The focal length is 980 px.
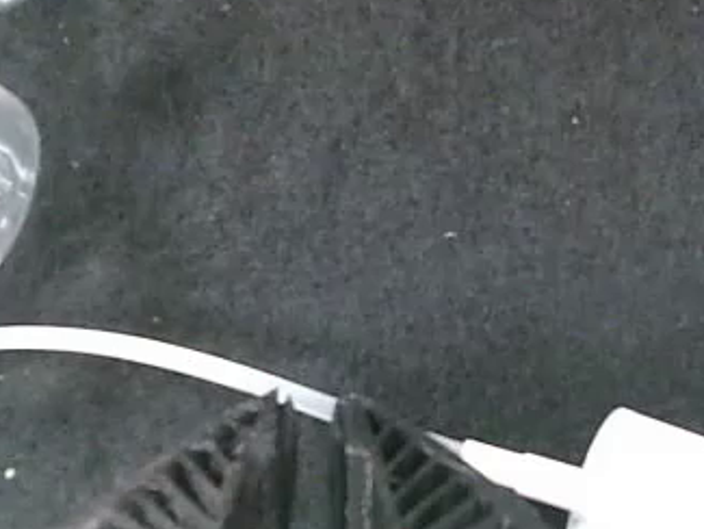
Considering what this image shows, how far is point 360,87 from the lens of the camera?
0.14 m

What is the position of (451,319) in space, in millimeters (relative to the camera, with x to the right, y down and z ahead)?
(14, 8, 137)

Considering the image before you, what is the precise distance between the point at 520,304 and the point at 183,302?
4.8 centimetres

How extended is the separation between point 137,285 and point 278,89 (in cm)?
3.5

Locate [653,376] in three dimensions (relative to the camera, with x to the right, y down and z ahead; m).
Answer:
(0.041, 0.015, 0.134)

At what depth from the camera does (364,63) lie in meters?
0.14

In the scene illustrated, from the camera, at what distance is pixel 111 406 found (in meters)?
0.14

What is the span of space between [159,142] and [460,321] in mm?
51

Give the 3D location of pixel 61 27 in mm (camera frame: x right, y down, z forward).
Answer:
(-43, -35, 147)

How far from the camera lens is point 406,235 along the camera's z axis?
0.14 meters

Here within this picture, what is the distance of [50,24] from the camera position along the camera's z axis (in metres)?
0.15

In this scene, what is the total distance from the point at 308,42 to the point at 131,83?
1.06 inches

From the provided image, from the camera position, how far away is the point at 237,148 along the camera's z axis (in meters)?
0.14

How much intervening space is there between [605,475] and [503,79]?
0.06 metres

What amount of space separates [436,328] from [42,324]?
0.187ft

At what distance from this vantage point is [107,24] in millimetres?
146

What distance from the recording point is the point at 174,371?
14.1 centimetres

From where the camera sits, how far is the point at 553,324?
0.14 metres
